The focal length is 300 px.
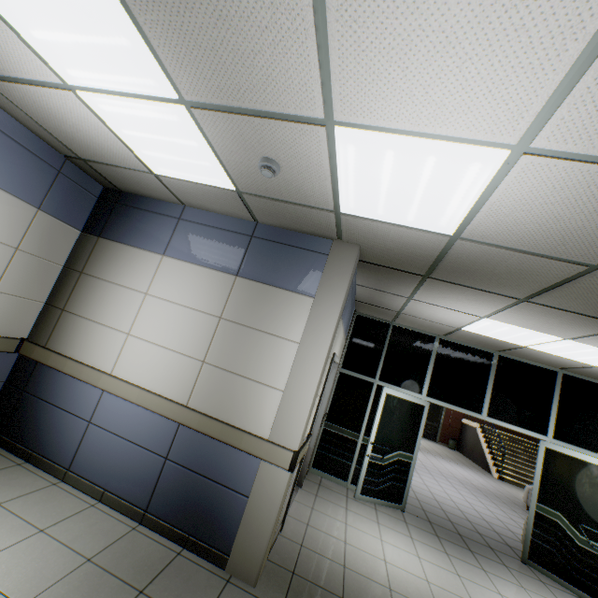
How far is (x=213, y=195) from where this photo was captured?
3.19m

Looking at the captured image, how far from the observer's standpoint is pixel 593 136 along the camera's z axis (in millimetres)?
1330

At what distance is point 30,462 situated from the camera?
3223 millimetres

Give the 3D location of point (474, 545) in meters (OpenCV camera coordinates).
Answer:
(2.90, 4.08, 4.95)

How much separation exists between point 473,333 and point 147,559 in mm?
5186

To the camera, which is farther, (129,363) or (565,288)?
(129,363)

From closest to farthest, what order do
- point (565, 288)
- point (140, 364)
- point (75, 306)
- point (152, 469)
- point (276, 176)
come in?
1. point (276, 176)
2. point (565, 288)
3. point (152, 469)
4. point (140, 364)
5. point (75, 306)

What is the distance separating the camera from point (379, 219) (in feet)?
8.40

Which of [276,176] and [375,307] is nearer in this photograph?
[276,176]

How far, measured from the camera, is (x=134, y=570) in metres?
2.36

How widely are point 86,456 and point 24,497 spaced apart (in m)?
0.52

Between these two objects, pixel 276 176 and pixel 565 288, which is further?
pixel 565 288

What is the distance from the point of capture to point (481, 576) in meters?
4.03

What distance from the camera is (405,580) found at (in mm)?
3391

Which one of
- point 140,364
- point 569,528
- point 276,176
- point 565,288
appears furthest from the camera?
point 569,528

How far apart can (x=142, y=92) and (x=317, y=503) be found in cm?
534

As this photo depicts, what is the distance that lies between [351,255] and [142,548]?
3307 millimetres

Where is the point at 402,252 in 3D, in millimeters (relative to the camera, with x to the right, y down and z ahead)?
(1047, -469, 3033)

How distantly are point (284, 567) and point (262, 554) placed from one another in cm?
54

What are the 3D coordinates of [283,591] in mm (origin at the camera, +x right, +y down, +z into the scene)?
(-136, 2589, 2643)

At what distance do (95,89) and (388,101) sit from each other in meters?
2.08

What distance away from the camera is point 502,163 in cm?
164

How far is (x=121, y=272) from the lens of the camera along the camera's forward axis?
3.65 metres
